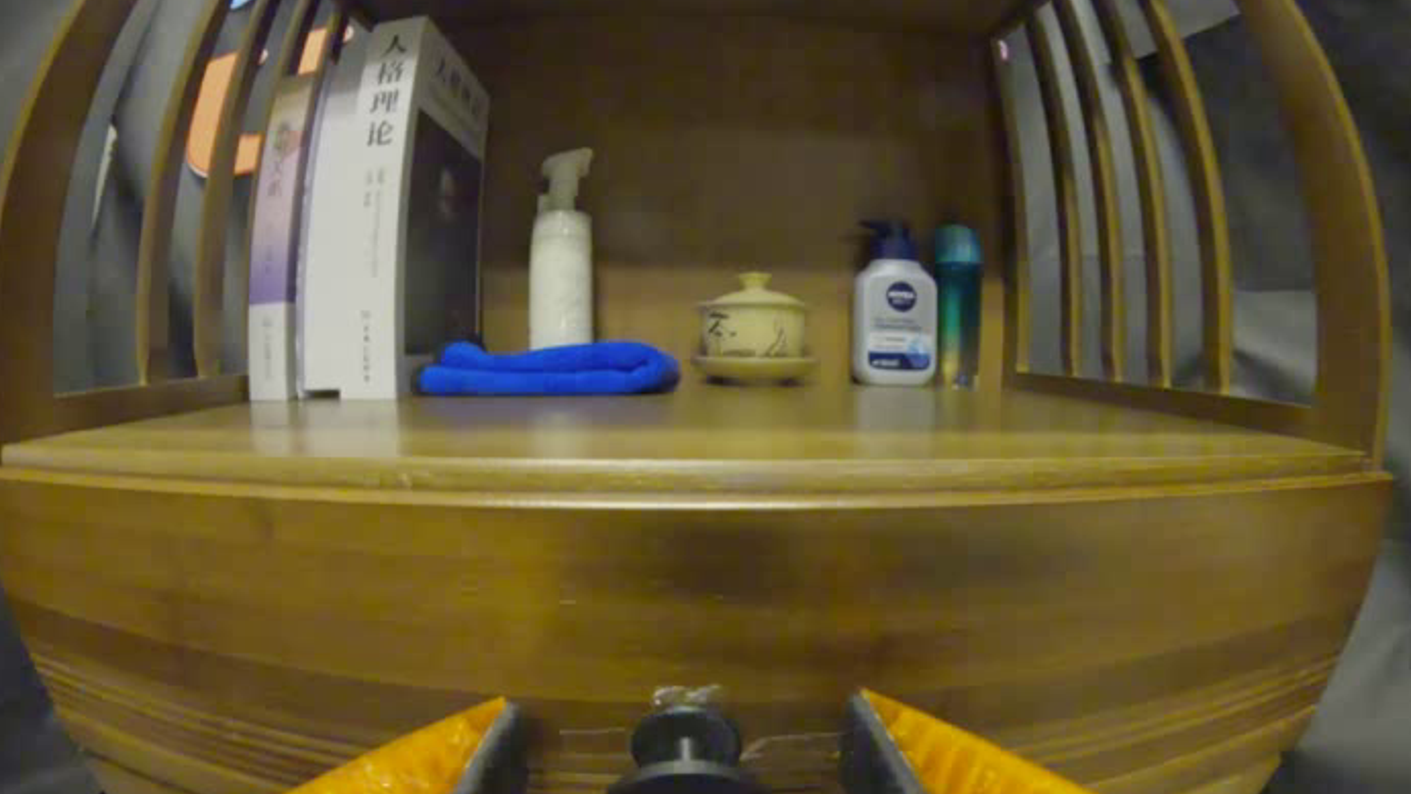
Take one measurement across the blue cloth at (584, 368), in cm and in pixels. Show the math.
Physical size ≈ 14.0 cm
Opposite edges: (425, 368), (676, 368)
Size in pixels = 676 − 425 = 251 px
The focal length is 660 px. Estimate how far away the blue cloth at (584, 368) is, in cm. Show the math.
Distance = focal length × physical size / size in pixels = 660 × 14.0 / 251 = 36.8 cm
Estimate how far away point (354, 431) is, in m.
0.201
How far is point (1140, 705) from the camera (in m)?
0.148
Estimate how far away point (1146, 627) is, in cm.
14.5
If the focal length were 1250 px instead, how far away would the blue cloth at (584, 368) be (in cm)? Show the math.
Distance = focal length × physical size / size in pixels = 1250 × 14.0 / 251 = 69.7 cm
